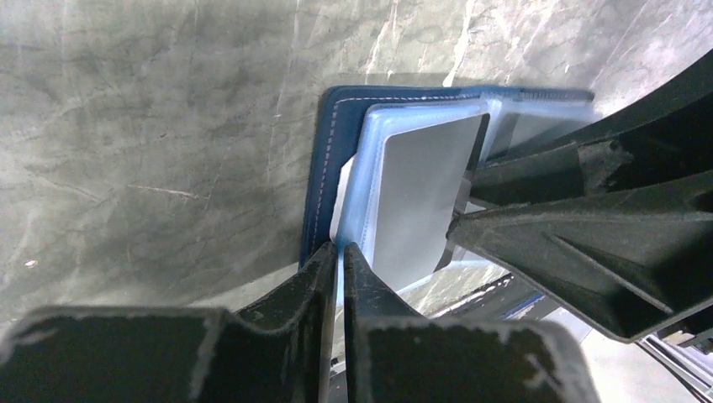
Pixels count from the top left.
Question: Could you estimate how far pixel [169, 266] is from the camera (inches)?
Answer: approximately 4.6 inches

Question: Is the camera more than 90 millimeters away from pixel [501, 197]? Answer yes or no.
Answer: yes

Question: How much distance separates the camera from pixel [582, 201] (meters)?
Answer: approximately 0.128 meters

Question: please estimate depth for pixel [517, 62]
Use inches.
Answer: approximately 6.2 inches

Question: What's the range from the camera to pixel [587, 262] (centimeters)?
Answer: approximately 13.3 centimeters

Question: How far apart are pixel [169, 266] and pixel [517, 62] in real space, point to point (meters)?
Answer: approximately 0.161 meters

